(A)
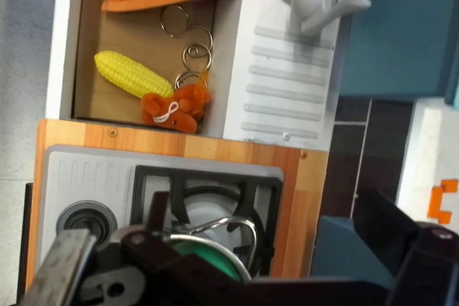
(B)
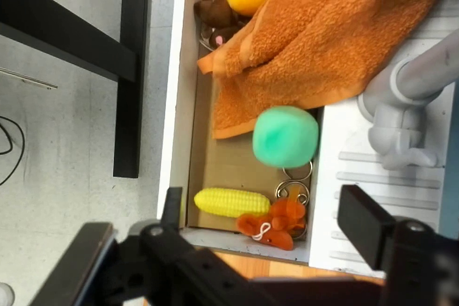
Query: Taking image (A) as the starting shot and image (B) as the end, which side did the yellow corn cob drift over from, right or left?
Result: left
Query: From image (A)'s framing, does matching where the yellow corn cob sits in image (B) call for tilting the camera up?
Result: yes
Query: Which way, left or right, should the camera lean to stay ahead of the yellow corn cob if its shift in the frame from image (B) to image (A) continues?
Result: left
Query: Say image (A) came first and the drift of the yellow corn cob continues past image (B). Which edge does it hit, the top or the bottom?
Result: the bottom
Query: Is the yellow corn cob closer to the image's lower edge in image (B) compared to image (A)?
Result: yes
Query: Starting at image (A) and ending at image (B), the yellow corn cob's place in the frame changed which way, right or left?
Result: right
